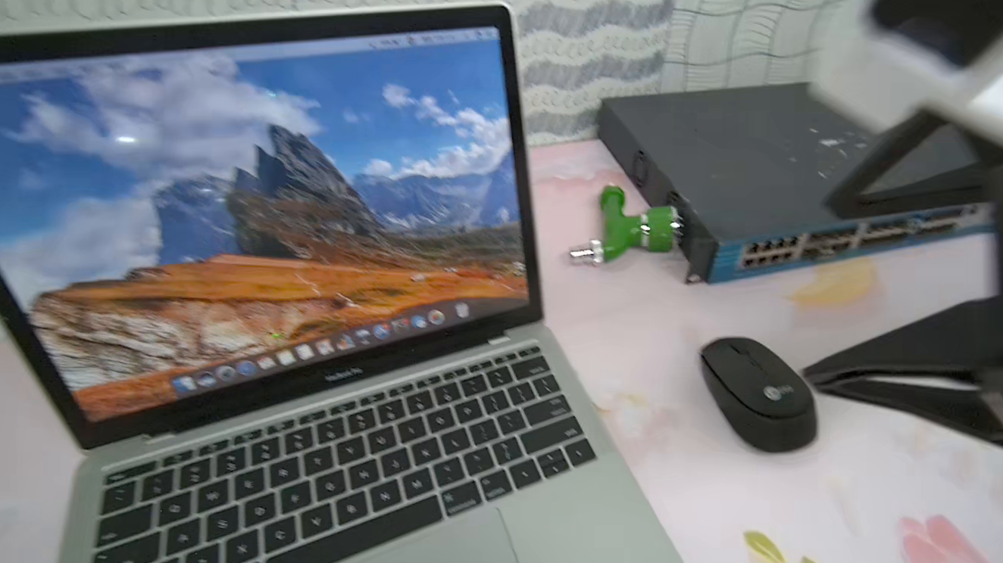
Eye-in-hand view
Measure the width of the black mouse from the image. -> Approx. 5.9 centimetres
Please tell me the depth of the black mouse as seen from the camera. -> Approx. 34.5 centimetres
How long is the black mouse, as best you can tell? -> Approx. 9.1 centimetres
